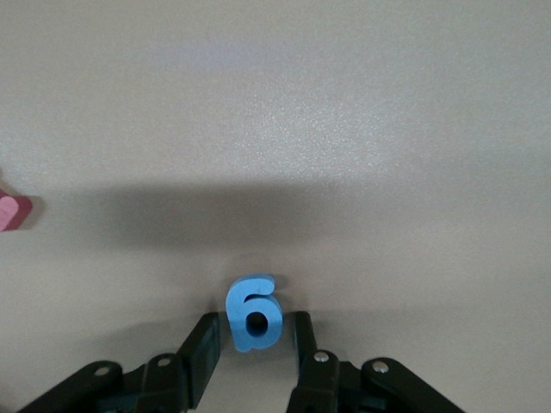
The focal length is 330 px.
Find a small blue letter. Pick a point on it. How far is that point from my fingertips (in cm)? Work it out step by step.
Where the fingertips would meet: at (255, 329), depth ≈ 16.4 cm
Small blue letter: at (255, 314), depth ≈ 15.4 cm
Ahead = object depth − fingertip depth = 15.4 − 16.4 = -1.0 cm
Right of the fingertips ≈ 0.1 cm
Down from the fingertips ≈ -1.0 cm
Total distance = √(ahead² + right² + down²) = √((-1.0)² + 0.1² + (-1.0)²) = 1.4 cm
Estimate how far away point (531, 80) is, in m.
0.15
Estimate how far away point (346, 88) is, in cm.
14.6
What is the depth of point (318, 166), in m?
0.15
